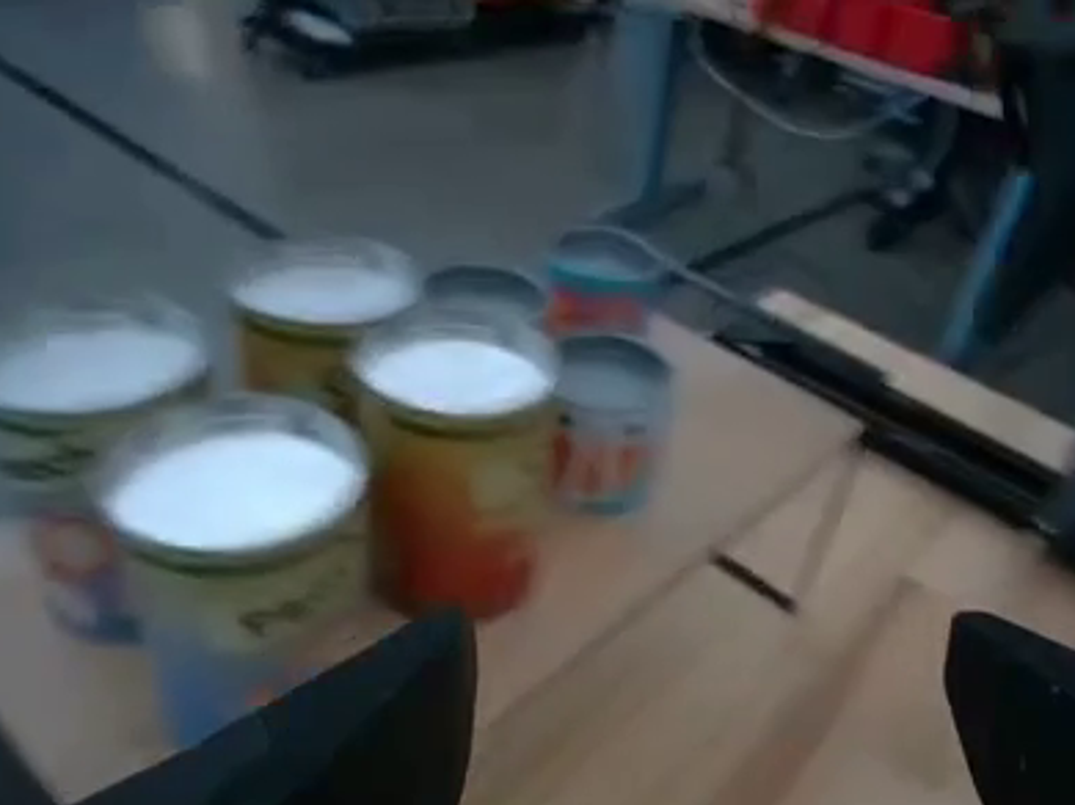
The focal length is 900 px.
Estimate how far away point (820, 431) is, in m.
0.481
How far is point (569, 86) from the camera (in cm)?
403.1
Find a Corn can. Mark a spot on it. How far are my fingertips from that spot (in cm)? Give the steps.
Where the fingertips would meet: pixel (730, 660), depth ≈ 11.0 cm
Corn can: pixel (332, 288), depth ≈ 32.5 cm
Ahead = object depth - fingertip depth = 32.5 - 11.0 = 21.5 cm
Right of the fingertips ≈ -12.5 cm
Down from the fingertips ≈ -9.8 cm
Distance = √(ahead² + right² + down²) = √(21.5² + (-12.5)² + (-9.8)²) = 26.7 cm
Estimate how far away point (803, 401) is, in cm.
50.2
